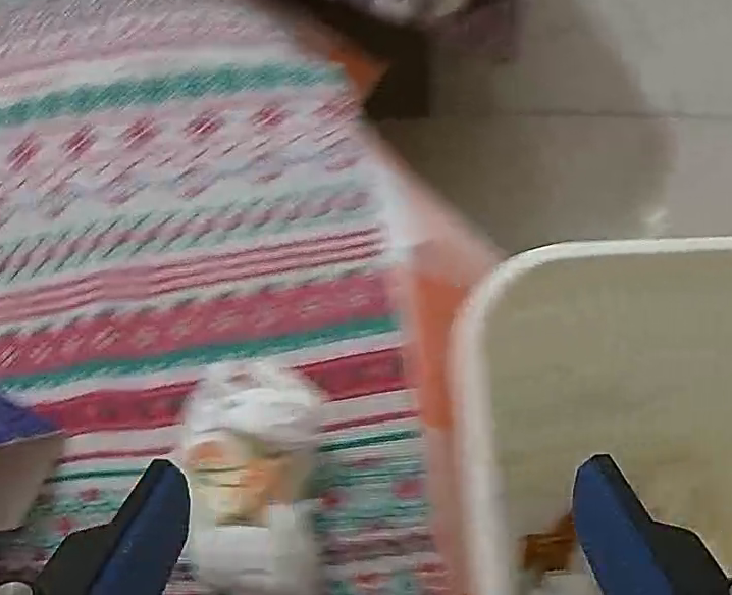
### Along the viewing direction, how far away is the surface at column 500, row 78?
63.4 cm

